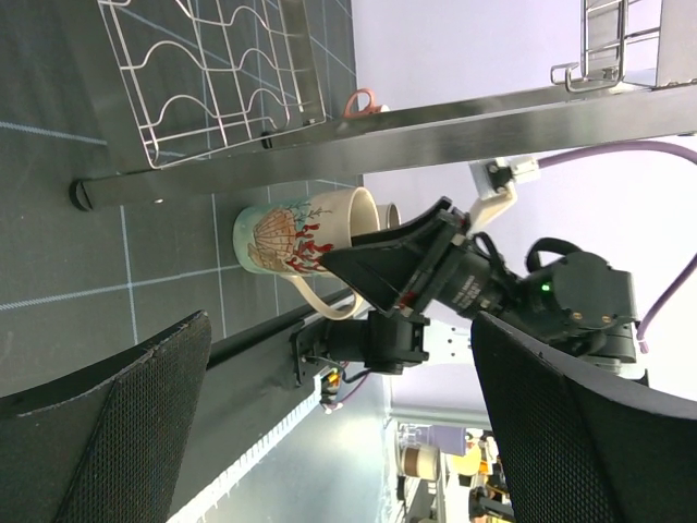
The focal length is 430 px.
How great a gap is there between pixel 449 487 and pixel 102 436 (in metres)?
1.530

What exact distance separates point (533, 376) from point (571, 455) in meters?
0.019

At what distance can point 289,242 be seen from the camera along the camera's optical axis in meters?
0.423

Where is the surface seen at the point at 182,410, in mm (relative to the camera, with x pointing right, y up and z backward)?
(-45, -39, -114)

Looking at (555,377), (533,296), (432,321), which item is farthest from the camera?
(432,321)

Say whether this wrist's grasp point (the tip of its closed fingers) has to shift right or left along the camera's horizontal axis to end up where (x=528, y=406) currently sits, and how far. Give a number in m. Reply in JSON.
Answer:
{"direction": "right", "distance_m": 0.044}

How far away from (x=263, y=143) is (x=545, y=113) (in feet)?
1.265

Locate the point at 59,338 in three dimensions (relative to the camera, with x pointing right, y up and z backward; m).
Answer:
(-0.192, -0.049, -0.279)

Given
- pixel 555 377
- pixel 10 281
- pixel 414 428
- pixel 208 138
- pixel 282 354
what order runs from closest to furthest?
1. pixel 555 377
2. pixel 10 281
3. pixel 208 138
4. pixel 282 354
5. pixel 414 428

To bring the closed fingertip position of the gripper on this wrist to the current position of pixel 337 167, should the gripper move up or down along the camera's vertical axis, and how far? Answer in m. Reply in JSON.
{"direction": "up", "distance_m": 0.069}

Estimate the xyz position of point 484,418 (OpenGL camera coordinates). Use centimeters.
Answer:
(27.8, -31.9, -87.7)

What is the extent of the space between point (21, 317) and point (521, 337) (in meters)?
0.286

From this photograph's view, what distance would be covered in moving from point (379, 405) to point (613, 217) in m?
0.568

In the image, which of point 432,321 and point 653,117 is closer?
point 653,117

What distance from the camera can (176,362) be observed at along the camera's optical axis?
0.110 m

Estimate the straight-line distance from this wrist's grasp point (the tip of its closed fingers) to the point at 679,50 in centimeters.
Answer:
16.4

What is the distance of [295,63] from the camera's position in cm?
48.9

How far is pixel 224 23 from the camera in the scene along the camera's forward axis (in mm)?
449

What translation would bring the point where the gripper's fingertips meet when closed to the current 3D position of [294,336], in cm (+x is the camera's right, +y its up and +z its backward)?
(-6.8, -7.5, -40.7)

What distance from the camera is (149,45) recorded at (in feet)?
1.163

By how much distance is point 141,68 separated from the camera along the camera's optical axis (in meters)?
0.346

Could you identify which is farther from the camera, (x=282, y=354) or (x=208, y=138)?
(x=282, y=354)

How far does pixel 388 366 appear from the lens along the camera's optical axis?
56.5cm

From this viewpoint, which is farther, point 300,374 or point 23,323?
point 300,374

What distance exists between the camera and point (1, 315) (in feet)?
0.815

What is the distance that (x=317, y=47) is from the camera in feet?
2.179

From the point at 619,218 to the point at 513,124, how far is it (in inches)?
27.33
